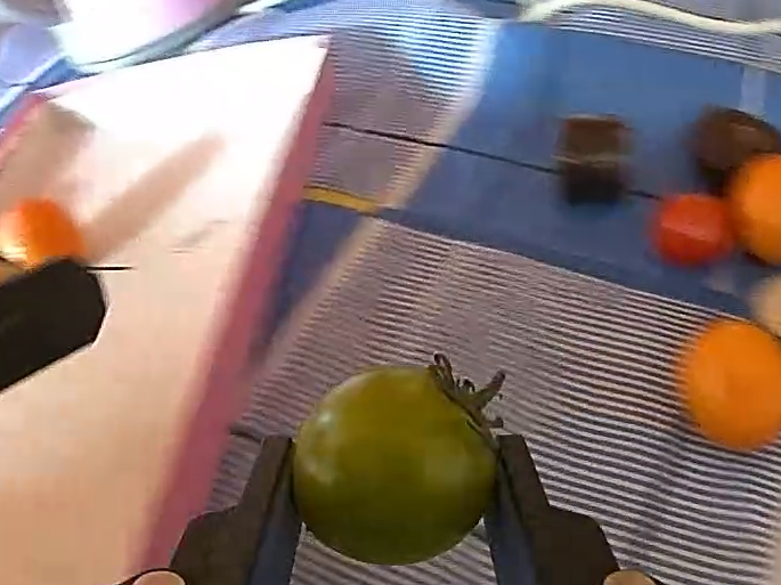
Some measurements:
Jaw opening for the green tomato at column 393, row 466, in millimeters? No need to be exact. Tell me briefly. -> Maybe 31 mm.
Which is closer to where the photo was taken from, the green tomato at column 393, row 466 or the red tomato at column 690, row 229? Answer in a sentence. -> Pretty sure it's the green tomato.
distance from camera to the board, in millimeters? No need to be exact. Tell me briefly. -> About 303 mm.
